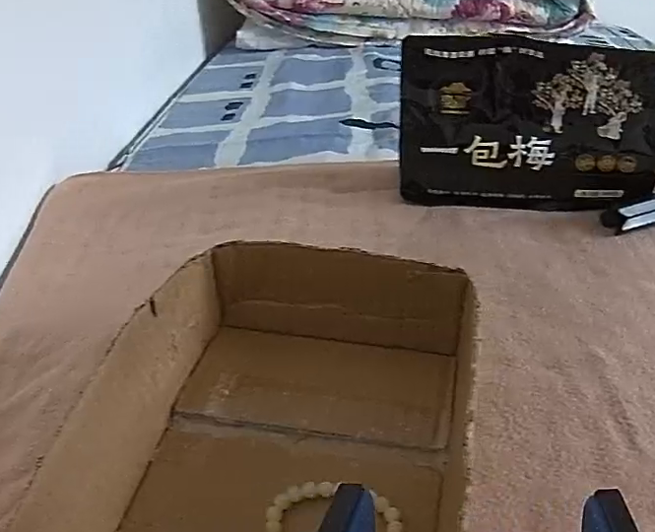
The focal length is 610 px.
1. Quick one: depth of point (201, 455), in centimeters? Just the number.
30.7
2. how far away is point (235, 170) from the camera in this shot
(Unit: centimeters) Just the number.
60.2
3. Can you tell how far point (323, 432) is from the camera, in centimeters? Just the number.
31.4
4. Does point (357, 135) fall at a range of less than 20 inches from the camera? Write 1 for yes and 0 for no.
0
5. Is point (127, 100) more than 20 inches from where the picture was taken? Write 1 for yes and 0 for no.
1
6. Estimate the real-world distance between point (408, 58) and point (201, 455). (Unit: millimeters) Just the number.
342
